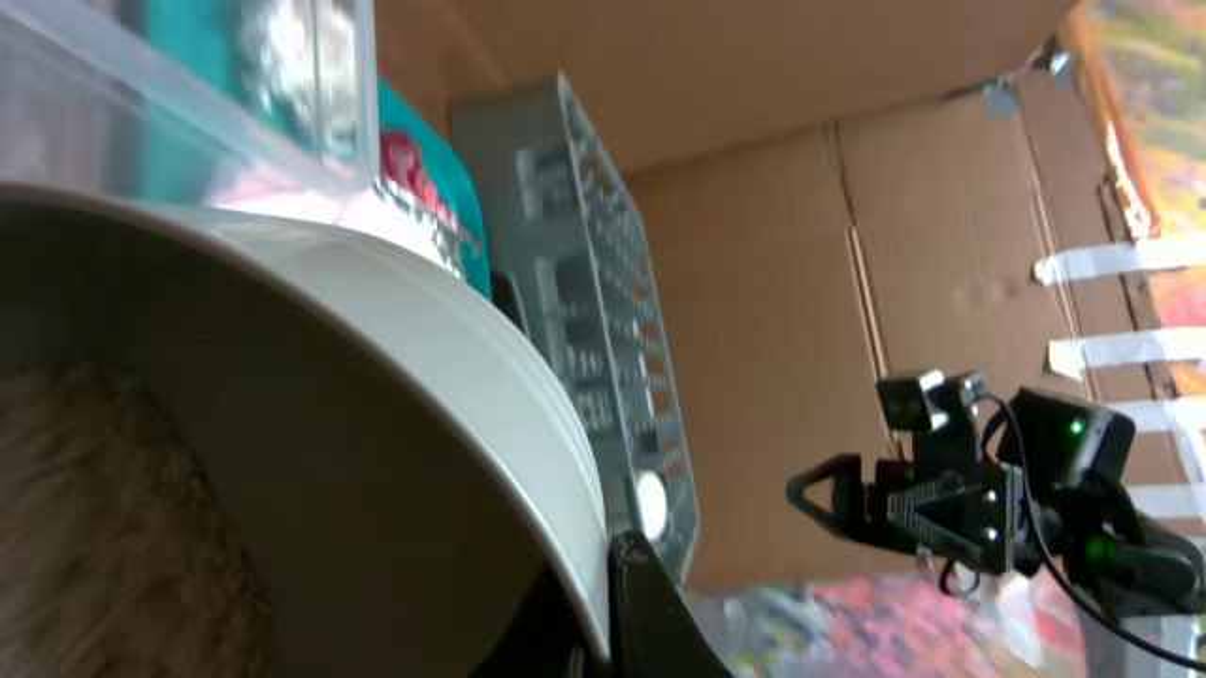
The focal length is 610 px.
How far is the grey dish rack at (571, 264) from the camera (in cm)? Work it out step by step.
Actual span ≈ 37.9 cm
Edge pixels: (520, 91), (645, 525)
Apparent span = √((645 − 520)² + (525 − 91)²) = 452 px
Distance = focal length × actual span / apparent span = 610 × 37.9 / 452 = 51.1 cm
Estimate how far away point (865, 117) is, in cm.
110.7
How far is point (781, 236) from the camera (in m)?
1.105
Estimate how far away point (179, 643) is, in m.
0.109
